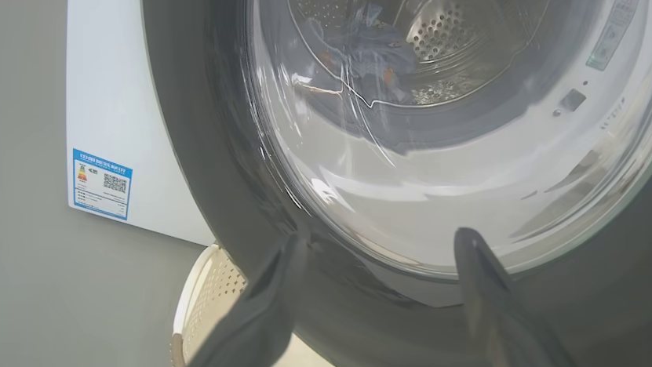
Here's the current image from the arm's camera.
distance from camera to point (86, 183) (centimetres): 55
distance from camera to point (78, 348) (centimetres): 48
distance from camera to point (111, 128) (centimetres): 48
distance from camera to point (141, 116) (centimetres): 47
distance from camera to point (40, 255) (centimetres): 55
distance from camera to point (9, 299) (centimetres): 50
